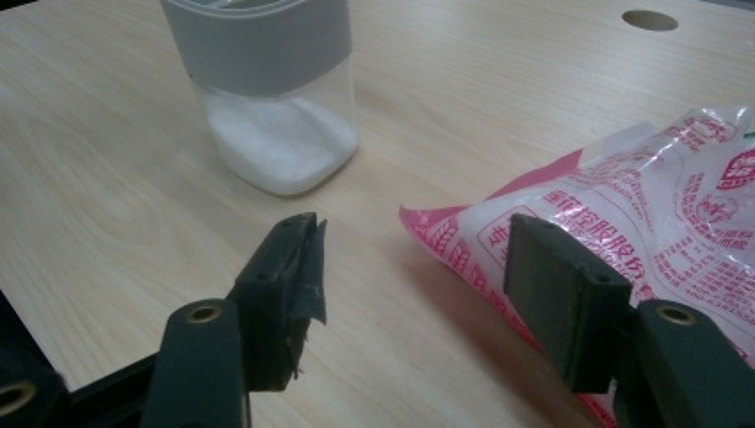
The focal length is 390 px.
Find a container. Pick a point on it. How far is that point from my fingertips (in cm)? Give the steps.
Where the fingertips would meet: pixel (407, 236), depth ≈ 11.2 cm
Container: pixel (262, 49), depth ≈ 16.0 cm
Ahead = object depth − fingertip depth = 16.0 − 11.2 = 4.8 cm
Right of the fingertips ≈ -5.6 cm
Down from the fingertips ≈ -7.5 cm
Distance = √(ahead² + right² + down²) = √(4.8² + (-5.6)² + (-7.5)²) = 10.5 cm
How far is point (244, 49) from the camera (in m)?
0.159
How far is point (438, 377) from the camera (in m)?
0.163
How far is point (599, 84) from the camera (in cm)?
30.5
